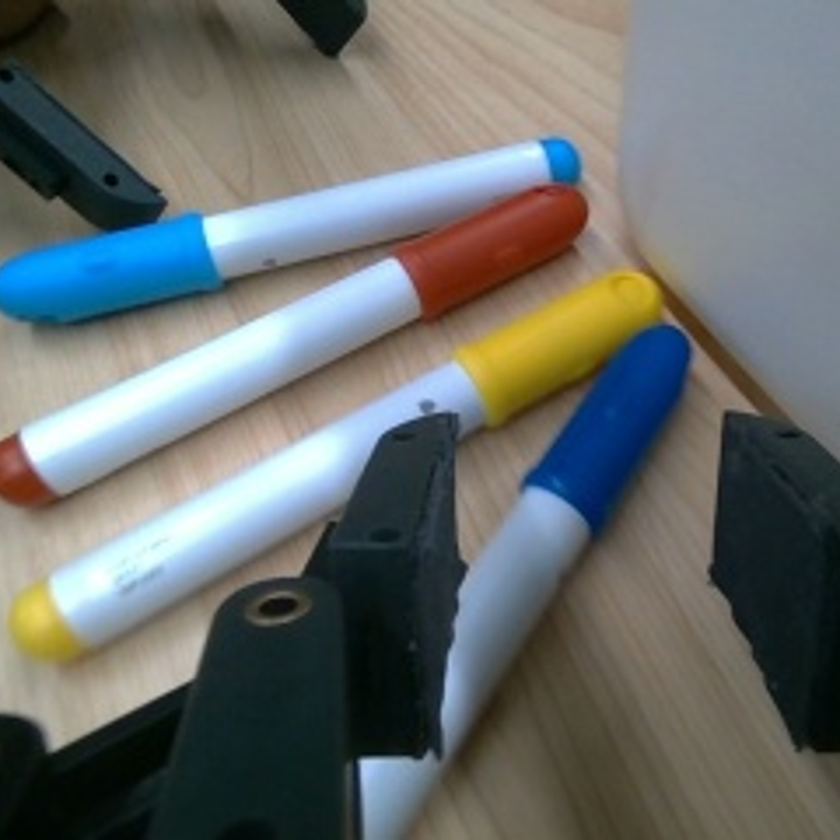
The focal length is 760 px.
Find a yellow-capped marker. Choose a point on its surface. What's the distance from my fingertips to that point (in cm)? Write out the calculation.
Where the fingertips would meet: pixel (584, 464), depth ~ 11.2 cm
Yellow-capped marker: pixel (106, 593), depth ~ 12.8 cm
Ahead = object depth - fingertip depth = 12.8 - 11.2 = 1.6 cm
Right of the fingertips ~ -8.0 cm
Down from the fingertips ~ 2.3 cm
Total distance = sqrt(ahead**2 + right**2 + down**2) = sqrt(1.6**2 + (-8.0)**2 + 2.3**2) = 8.5 cm
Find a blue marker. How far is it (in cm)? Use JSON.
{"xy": [579, 481], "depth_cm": 13.7}
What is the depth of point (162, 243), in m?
0.17
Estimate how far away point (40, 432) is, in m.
0.14
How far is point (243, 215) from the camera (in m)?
0.17
